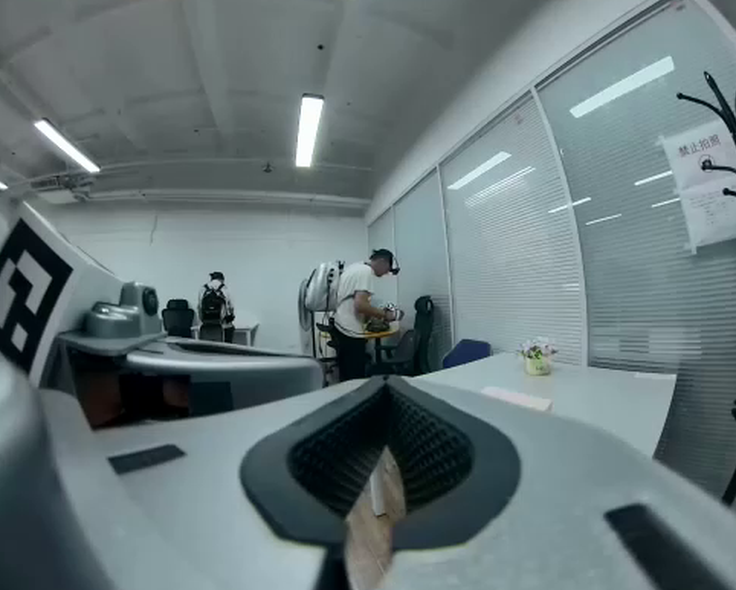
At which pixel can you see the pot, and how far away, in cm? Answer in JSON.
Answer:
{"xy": [538, 364], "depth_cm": 90.9}

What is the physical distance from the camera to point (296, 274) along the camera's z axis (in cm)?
386.5

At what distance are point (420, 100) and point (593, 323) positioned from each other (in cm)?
269.2

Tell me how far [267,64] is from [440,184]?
2.425m

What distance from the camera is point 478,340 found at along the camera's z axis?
1613 mm

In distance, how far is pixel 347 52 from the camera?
1.639 meters

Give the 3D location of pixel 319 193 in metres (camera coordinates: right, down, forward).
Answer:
(-0.877, -1.780, 3.786)

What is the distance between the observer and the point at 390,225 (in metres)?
3.070

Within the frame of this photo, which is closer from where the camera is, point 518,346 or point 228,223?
point 518,346

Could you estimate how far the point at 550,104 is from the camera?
0.792m

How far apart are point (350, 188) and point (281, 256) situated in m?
1.738

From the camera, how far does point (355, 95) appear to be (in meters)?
2.267

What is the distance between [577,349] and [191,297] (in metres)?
4.750

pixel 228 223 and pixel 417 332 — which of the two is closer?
pixel 417 332

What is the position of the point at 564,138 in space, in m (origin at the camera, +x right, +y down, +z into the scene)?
(1.038, -0.800, 0.790)

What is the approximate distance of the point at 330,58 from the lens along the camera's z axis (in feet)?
5.645

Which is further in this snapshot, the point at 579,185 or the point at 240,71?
the point at 240,71

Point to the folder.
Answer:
(515, 396)

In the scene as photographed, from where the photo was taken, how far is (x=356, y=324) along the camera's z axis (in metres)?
1.917
